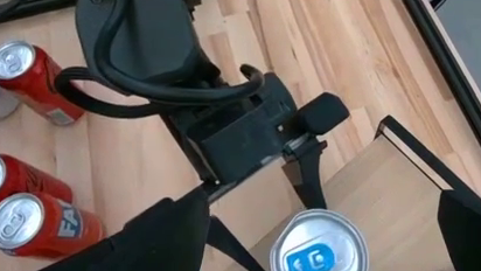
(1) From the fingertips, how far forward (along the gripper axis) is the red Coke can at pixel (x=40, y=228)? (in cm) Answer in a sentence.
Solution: Counting only the direction the gripper points, the red Coke can at pixel (x=40, y=228) is ahead of the jaw tips by 21.6 cm.
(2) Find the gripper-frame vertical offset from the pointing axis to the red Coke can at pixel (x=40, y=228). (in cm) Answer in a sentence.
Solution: The gripper's vertical error to the red Coke can at pixel (x=40, y=228), expressed in its own frame, is 15.4 cm down.
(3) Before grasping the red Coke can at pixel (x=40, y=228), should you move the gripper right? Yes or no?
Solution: no
